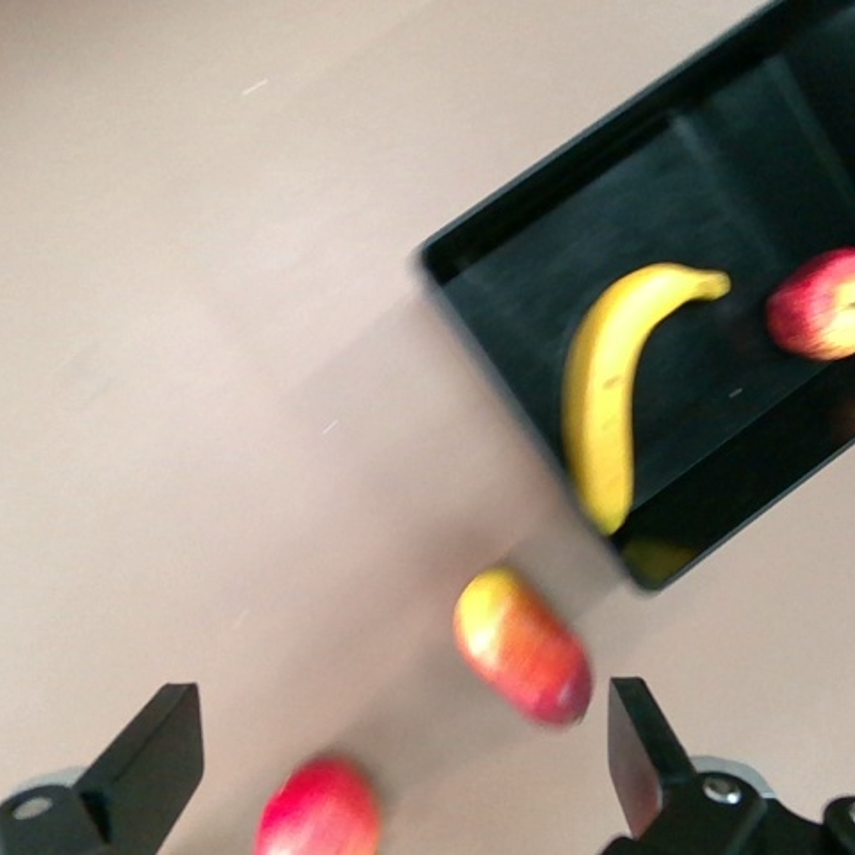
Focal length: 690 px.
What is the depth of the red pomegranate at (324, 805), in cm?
45.6
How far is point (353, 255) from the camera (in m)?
0.46
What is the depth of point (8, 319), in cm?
43.4
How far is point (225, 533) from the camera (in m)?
0.46
